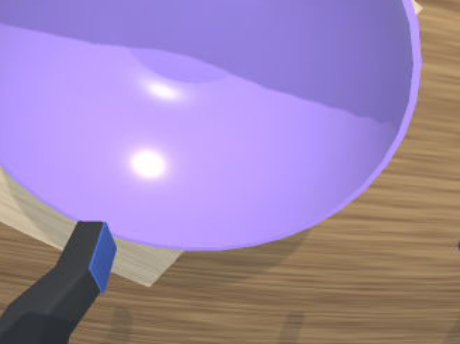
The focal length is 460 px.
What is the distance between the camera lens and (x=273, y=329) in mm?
448

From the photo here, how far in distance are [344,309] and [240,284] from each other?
0.345 ft

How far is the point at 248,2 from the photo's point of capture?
210 millimetres

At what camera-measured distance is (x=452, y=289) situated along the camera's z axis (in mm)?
381

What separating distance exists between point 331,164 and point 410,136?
0.258 ft

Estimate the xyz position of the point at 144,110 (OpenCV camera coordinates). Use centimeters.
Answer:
(-4.8, -3.4, 25.2)

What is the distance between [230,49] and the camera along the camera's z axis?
0.230 metres

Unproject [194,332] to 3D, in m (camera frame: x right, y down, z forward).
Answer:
(-0.039, 0.167, 0.466)

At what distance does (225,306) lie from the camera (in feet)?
1.383

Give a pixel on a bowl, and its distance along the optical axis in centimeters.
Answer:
(183, 67), 24.0 centimeters

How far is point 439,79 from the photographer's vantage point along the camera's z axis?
23.4 centimetres

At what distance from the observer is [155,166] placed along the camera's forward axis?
10.02 inches

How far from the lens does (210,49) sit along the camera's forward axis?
0.231m
